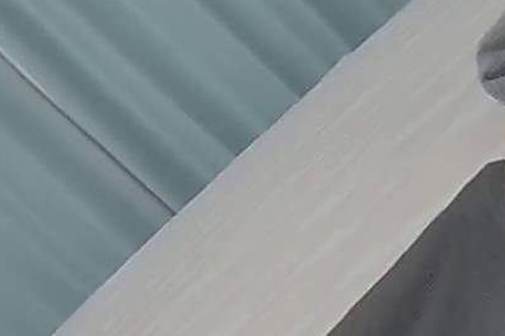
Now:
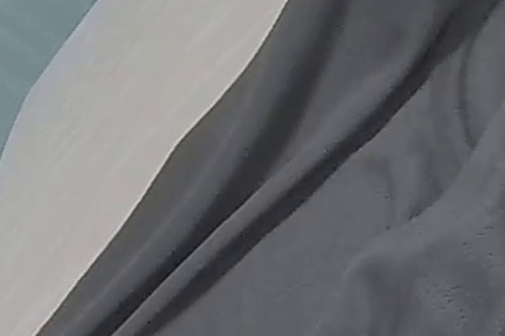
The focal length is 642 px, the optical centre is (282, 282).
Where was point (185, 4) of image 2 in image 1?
[205, 294]
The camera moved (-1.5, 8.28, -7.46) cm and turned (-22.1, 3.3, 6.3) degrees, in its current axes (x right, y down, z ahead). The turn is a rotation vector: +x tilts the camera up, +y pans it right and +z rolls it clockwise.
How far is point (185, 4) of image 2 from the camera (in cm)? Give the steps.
In image 1: (205, 294)
Lens distortion: too large to triangulate
Depth by eye ≈ 61.9 cm
